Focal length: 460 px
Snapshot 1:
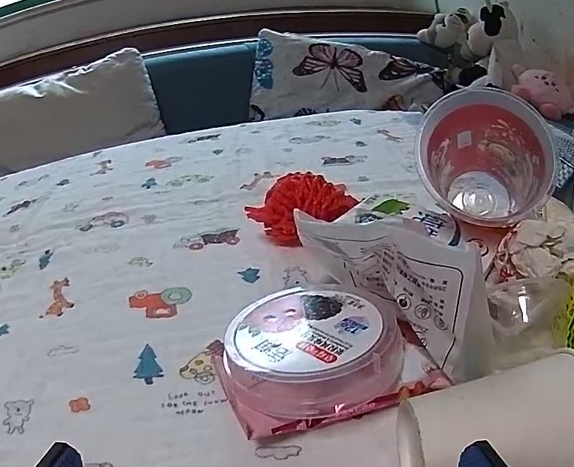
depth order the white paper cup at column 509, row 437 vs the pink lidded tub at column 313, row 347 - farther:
the pink lidded tub
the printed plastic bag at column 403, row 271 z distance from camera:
21 cm
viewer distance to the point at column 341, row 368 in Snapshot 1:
20 cm
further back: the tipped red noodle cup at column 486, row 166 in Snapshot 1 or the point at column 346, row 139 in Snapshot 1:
the point at column 346, row 139 in Snapshot 1
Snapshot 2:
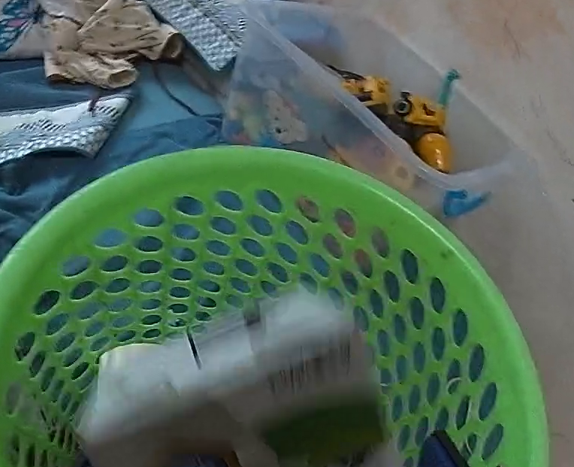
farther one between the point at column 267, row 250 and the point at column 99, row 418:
the point at column 267, row 250
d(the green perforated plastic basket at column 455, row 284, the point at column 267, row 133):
53 cm
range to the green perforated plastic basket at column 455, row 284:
25 cm
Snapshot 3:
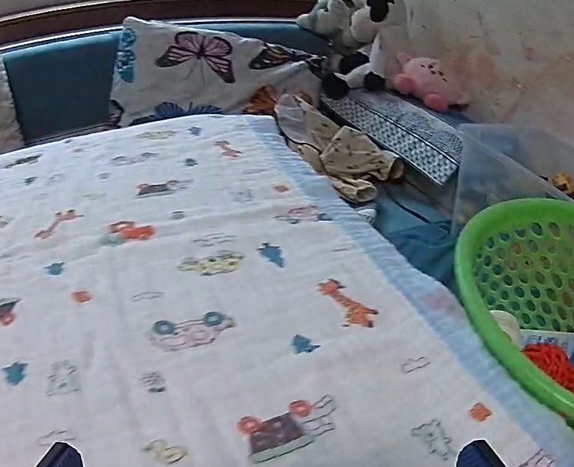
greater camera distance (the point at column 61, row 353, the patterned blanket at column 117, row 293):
the patterned blanket at column 117, row 293
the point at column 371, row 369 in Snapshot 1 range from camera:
20 cm
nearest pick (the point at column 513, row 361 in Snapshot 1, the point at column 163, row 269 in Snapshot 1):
the point at column 513, row 361 in Snapshot 1
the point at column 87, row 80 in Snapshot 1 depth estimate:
114 cm
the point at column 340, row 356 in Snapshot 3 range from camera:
27 cm
